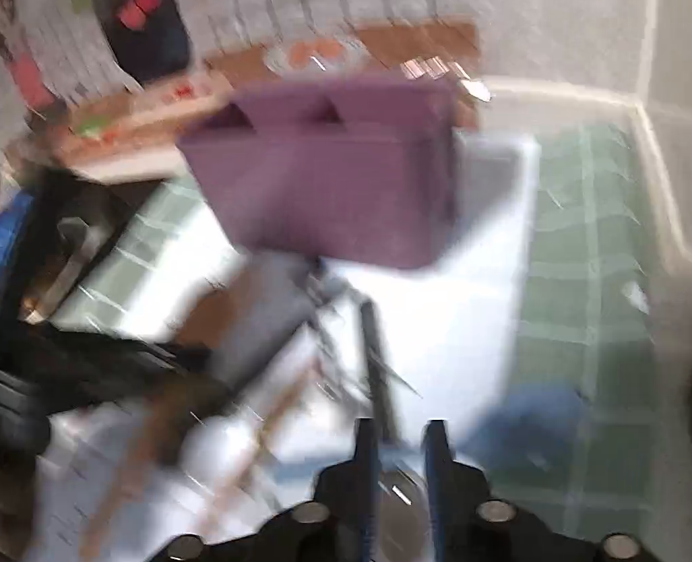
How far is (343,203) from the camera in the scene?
0.244m

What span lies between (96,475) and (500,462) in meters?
0.256

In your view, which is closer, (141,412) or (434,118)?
(434,118)

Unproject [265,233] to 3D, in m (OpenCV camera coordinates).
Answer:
(-0.059, -0.035, 0.299)

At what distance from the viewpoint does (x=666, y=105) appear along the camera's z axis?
209 mm

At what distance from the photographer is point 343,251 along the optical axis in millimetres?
278

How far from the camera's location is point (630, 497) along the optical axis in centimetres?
13.5

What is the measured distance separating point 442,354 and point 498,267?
0.243ft

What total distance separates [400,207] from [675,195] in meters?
0.171

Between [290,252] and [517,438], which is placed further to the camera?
[290,252]

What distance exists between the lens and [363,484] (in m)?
0.088

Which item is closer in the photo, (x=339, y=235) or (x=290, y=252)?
(x=339, y=235)

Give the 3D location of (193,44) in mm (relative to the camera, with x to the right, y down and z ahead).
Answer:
(-188, -282, 411)

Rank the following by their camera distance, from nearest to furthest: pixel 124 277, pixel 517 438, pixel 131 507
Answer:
1. pixel 517 438
2. pixel 131 507
3. pixel 124 277

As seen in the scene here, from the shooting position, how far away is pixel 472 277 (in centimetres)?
25.7

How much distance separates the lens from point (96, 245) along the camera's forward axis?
0.404 m

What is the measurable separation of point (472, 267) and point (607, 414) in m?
0.128

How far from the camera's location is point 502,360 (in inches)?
8.38

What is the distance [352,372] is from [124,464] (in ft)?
0.540

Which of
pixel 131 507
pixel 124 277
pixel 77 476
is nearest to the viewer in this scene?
pixel 131 507

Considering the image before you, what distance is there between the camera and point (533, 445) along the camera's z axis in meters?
0.176

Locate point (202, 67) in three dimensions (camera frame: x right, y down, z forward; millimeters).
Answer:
(-180, -260, 436)

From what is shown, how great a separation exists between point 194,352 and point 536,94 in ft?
1.116
